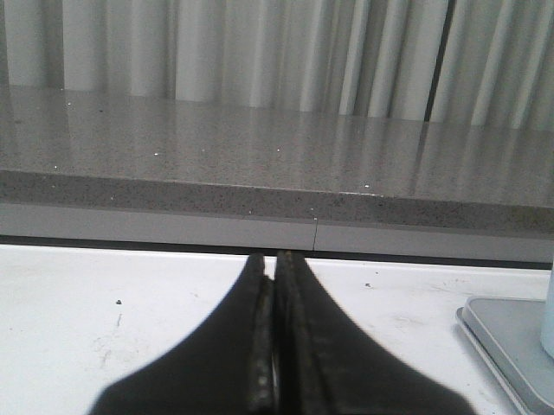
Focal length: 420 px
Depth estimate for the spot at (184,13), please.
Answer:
I'd estimate 986 mm.
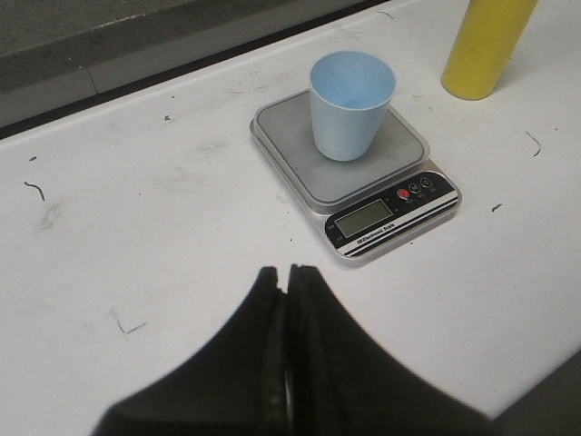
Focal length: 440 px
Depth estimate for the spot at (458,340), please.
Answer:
I'd estimate 377 mm.
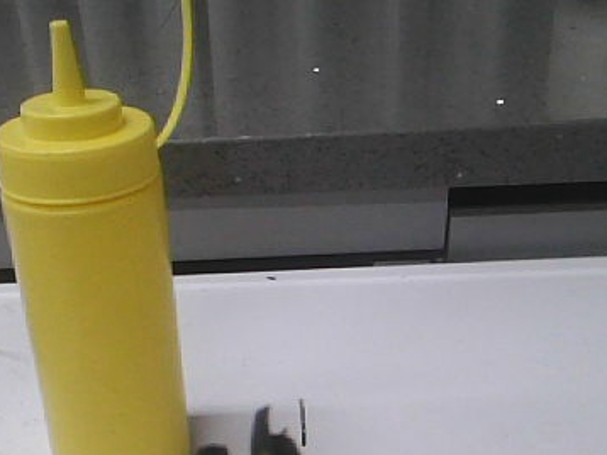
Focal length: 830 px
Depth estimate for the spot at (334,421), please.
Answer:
I'd estimate 417 mm.
